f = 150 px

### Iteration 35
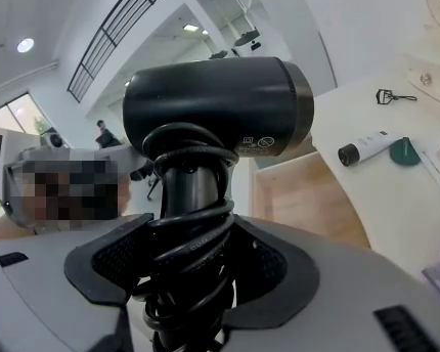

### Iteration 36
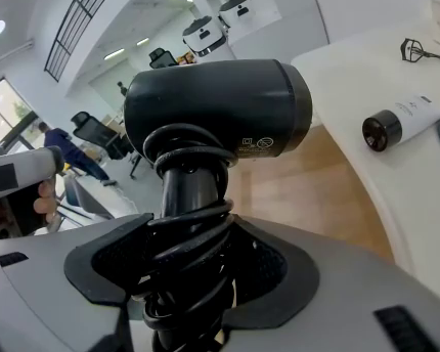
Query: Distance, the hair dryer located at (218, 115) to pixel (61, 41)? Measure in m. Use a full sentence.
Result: The distance of the hair dryer located at (218, 115) from pixel (61, 41) is about 5.53 m.
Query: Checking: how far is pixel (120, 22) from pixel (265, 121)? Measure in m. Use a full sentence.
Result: Between pixel (120, 22) and pixel (265, 121), the distance is 4.39 m.
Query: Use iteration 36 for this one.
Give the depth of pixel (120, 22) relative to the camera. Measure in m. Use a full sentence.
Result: As far as I can tell, pixel (120, 22) is 1.88 m from the camera.
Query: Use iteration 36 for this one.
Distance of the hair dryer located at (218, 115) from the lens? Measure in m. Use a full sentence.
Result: Looking through the camera, the hair dryer located at (218, 115) is about 0.09 m away.
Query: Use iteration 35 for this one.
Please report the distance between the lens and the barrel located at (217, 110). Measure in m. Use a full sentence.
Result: The depth of the barrel located at (217, 110) is 0.09 m.
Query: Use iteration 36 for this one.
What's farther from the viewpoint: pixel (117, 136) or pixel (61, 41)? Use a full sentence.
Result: Comparing pixel (61, 41) and pixel (117, 136), the more distant object is pixel (61, 41).
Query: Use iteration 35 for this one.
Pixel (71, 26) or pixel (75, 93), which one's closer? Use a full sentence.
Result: For pixel (75, 93) versus pixel (71, 26), closer to the camera is pixel (71, 26).
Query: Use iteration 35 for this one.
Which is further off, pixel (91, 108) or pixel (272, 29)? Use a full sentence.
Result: Of pixel (91, 108) and pixel (272, 29), the one with the larger depth is pixel (91, 108).
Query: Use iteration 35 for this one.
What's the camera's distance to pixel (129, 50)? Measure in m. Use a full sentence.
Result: The image puts pixel (129, 50) at a depth of 2.46 m.
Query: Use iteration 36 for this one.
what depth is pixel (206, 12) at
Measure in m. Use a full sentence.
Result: The range from the camera to pixel (206, 12) is 1.70 m.
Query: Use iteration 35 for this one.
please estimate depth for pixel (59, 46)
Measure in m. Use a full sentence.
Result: The camera sees pixel (59, 46) at a depth of 1.97 m.
